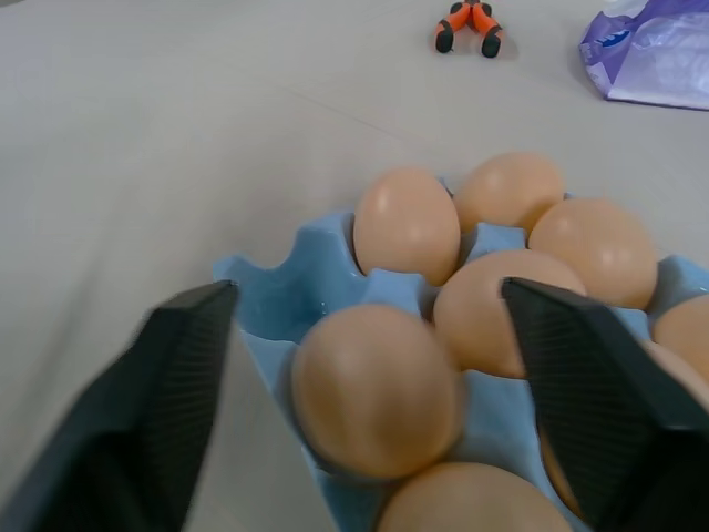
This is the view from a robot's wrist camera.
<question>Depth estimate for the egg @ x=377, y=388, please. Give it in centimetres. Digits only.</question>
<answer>10.6</answer>
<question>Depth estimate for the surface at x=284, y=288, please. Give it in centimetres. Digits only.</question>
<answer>16.7</answer>
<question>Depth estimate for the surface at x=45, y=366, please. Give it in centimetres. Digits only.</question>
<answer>16.8</answer>
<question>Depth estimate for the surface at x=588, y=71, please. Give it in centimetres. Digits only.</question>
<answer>33.2</answer>
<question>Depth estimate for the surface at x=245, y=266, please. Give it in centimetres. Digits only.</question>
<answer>15.8</answer>
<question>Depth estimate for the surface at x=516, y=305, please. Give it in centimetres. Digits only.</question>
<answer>9.8</answer>
